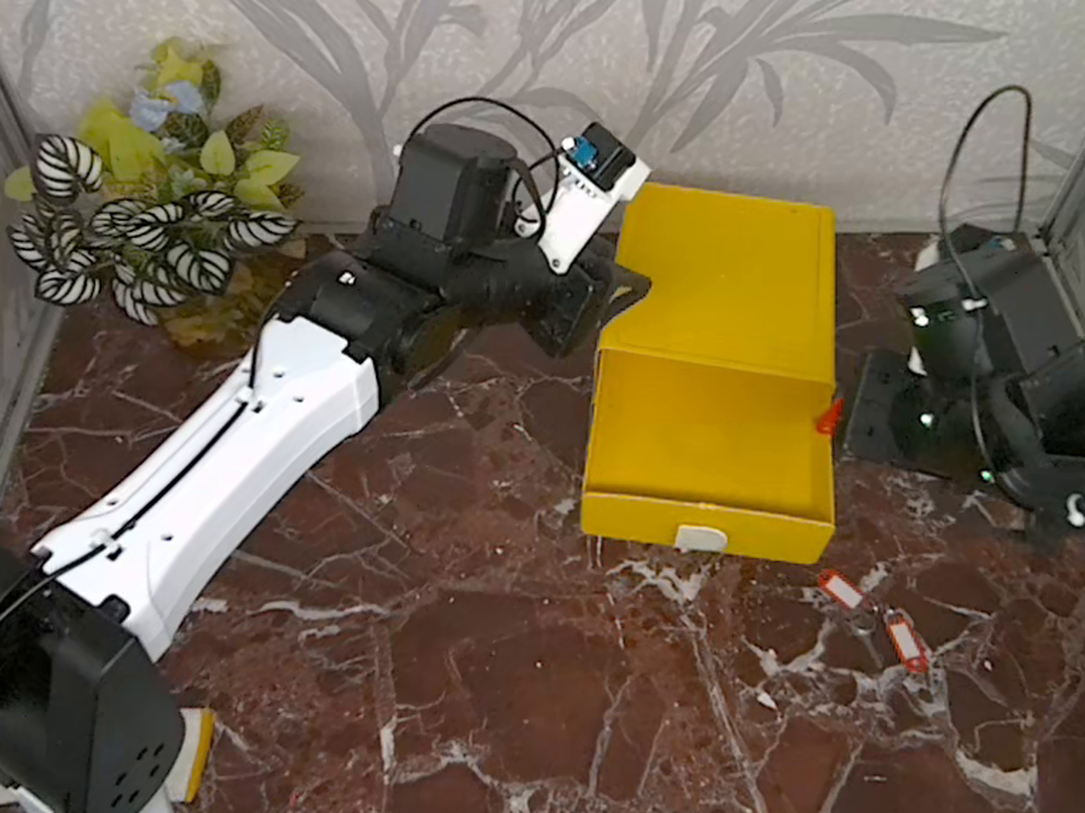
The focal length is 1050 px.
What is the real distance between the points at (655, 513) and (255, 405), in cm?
35.9
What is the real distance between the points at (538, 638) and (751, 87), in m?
0.62
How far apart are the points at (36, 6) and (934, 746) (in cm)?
106.7
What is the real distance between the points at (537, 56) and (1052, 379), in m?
0.72
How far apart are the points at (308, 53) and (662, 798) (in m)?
0.78
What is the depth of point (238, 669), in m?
0.90
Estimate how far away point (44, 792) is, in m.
0.47
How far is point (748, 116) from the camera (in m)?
1.16
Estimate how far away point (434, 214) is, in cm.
59.6
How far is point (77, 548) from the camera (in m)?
0.47
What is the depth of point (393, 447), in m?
1.05
